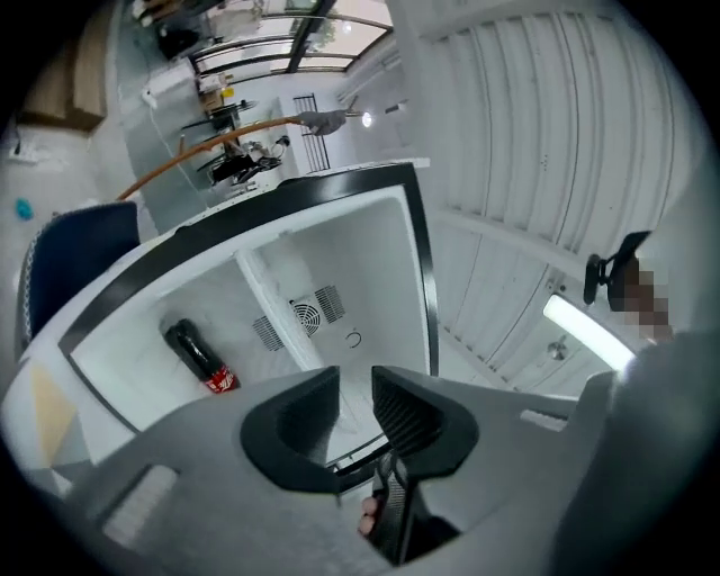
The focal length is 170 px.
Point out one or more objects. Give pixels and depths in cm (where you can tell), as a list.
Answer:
- cola bottle (200,357)
- white shelf (276,316): 14.7 cm

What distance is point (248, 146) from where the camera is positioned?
2231 millimetres

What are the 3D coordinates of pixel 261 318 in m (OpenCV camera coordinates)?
(-0.204, 0.071, 0.326)

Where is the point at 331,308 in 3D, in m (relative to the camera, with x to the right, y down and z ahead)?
(-0.063, 0.055, 0.390)

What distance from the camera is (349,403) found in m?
0.335

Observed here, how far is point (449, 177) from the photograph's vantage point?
1537mm

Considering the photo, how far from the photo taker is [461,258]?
1.899 m

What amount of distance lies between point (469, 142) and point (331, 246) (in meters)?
1.878

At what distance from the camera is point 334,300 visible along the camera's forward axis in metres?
0.389

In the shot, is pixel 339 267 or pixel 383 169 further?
pixel 339 267

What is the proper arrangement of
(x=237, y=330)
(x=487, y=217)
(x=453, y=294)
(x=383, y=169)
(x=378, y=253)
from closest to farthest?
(x=383, y=169)
(x=378, y=253)
(x=237, y=330)
(x=487, y=217)
(x=453, y=294)

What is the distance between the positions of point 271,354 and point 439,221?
2.004 meters

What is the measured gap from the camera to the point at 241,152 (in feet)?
7.339

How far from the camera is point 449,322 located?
2552mm

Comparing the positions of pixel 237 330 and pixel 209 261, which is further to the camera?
pixel 237 330

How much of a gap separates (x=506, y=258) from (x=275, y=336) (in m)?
2.015

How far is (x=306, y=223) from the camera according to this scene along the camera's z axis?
0.435 ft

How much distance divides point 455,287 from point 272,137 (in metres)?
4.371
